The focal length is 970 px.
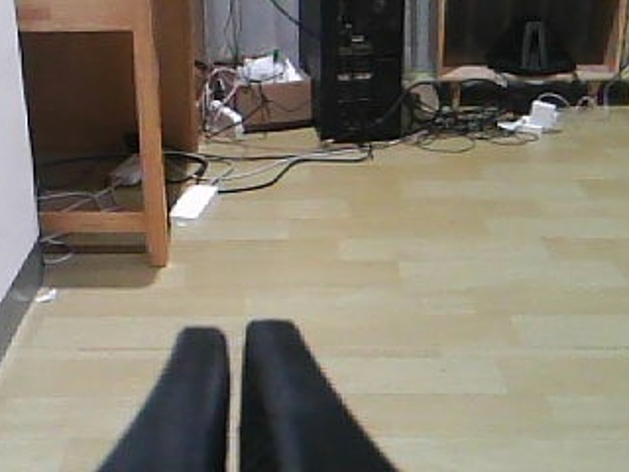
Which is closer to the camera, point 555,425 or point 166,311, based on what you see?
point 555,425

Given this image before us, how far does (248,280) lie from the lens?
2.173 m

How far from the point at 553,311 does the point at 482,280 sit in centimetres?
18.4

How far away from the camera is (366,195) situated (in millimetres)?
2630

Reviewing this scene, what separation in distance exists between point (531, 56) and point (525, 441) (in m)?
1.855

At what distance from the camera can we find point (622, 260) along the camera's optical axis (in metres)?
2.280

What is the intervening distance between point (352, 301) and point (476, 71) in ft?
4.832

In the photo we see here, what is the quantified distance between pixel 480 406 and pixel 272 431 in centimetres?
171.3

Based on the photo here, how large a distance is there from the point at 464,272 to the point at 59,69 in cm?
135.8

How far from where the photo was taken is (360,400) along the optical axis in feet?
5.792

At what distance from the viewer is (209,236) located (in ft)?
7.822

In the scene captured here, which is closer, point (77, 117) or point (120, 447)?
point (120, 447)

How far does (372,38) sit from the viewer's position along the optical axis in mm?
2876

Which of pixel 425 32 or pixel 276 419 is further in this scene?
pixel 425 32

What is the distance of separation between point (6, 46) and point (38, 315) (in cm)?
56.4

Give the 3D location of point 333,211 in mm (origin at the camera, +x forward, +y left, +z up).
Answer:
(2530, -48, 63)

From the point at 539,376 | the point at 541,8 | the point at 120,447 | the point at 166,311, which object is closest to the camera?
the point at 120,447

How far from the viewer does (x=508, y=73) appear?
3271 millimetres

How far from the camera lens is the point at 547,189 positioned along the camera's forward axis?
2.676 m

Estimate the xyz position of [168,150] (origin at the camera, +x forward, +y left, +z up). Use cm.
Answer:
(289.7, 44.0, 25.5)

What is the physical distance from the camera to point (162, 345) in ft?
6.298

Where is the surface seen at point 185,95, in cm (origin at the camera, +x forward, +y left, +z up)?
(285.0, 38.1, 41.6)

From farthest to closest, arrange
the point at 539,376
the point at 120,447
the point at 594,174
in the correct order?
1. the point at 594,174
2. the point at 539,376
3. the point at 120,447
